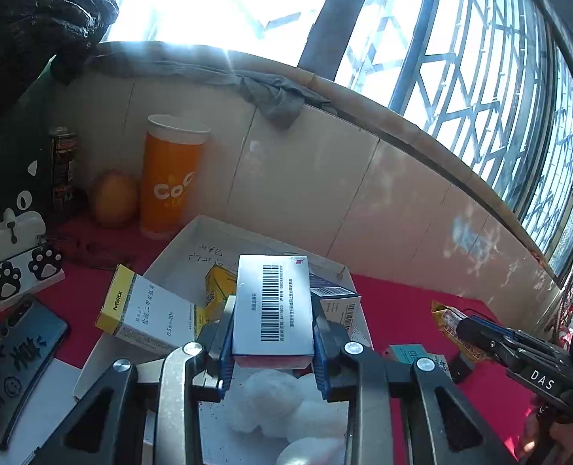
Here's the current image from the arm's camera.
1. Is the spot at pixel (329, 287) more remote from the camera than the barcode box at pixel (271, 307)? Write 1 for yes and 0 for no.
1
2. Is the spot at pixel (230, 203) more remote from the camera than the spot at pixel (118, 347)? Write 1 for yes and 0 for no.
1
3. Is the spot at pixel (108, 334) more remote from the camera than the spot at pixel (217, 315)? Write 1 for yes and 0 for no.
0
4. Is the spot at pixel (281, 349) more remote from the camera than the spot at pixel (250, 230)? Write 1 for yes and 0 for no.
0
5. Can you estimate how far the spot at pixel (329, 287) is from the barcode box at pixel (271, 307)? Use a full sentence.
The direct distance between the barcode box at pixel (271, 307) and the spot at pixel (329, 287) works out to 12.8 centimetres.
